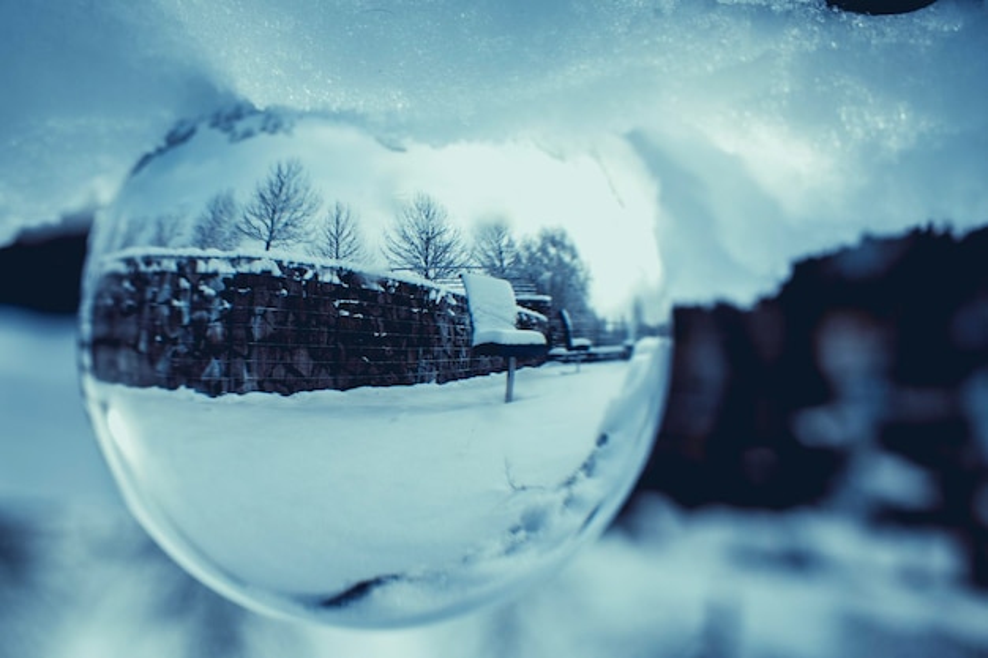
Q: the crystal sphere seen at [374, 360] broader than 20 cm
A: no
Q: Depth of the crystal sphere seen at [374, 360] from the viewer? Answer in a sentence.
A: Seen from the camera, the crystal sphere seen at [374, 360] lies at a depth of 9.5 cm.
